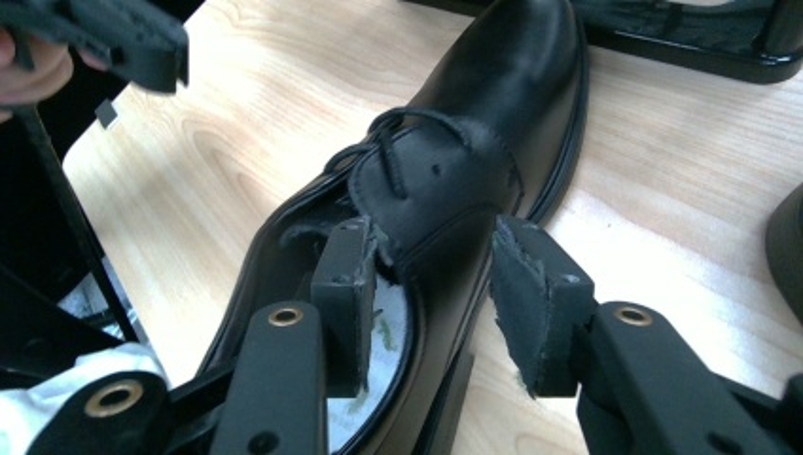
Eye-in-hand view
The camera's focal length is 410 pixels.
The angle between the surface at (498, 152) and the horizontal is 63 degrees.
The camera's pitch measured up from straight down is 34 degrees.
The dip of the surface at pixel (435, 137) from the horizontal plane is 39 degrees.
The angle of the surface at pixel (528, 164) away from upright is 11 degrees.
